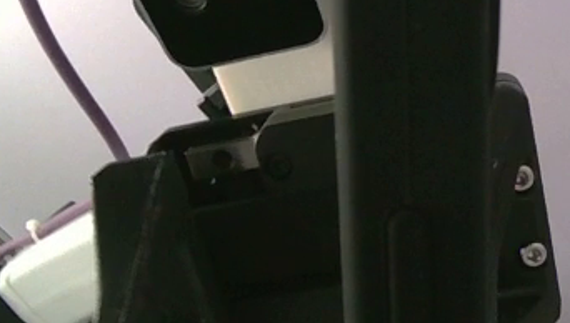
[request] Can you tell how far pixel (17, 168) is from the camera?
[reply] 85.1 centimetres
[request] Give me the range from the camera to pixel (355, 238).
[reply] 5.3 centimetres
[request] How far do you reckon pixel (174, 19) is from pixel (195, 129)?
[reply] 3.8 centimetres
